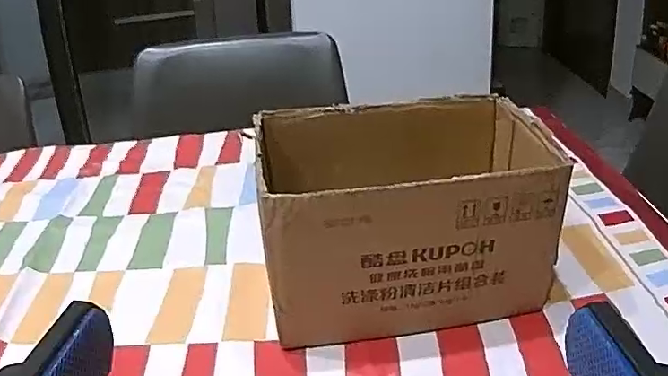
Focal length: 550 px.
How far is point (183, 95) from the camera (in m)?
0.922
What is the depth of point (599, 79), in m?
2.929
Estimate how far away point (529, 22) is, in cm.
359.1
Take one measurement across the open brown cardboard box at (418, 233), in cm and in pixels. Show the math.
True size ~ 20.7 cm
Opposite edges: (408, 102), (426, 332)
Size in the image = sqrt((426 - 408)**2 + (332 - 102)**2) = 231 px
